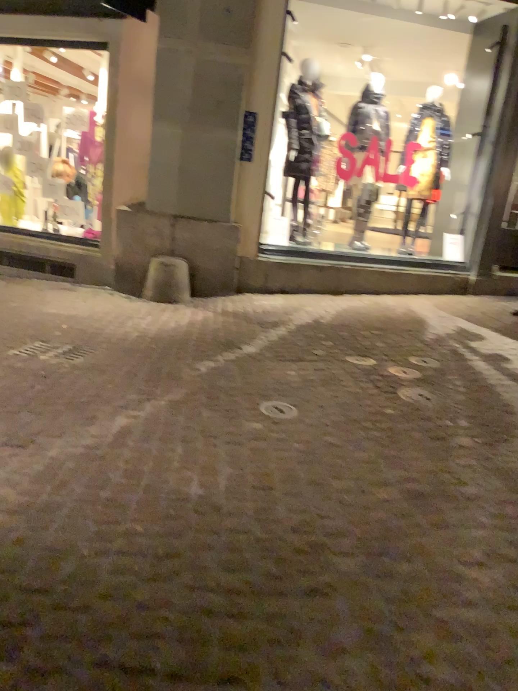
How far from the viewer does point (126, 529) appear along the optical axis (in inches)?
75.2

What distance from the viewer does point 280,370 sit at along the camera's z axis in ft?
12.2

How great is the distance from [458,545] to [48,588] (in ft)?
4.33

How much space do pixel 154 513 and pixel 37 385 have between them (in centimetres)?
149

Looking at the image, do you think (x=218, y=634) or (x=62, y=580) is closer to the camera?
(x=218, y=634)

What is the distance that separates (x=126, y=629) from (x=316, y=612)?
509 mm

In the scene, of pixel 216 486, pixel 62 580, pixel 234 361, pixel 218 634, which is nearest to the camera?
pixel 218 634

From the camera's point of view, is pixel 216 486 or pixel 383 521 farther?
pixel 216 486

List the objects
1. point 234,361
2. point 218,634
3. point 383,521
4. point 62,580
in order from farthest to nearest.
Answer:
point 234,361, point 383,521, point 62,580, point 218,634

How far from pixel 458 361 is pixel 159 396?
222 cm

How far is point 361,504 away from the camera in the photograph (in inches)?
85.7

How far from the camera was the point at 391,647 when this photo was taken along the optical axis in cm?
148

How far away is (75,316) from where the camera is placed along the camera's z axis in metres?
4.75

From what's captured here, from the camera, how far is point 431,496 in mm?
2273

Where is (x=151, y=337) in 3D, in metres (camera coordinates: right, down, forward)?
(-0.80, 0.00, 4.29)

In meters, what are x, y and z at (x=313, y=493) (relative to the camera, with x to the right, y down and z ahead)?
(0.21, 0.61, 2.23)

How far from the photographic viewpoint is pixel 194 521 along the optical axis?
6.54 ft

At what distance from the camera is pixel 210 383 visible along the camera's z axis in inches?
134

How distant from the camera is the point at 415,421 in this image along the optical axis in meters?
3.03

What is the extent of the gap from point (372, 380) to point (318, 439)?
1.01m

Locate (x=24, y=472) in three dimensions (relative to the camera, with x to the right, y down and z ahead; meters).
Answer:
(-0.92, 0.53, 2.24)

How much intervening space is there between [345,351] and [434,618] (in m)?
2.71
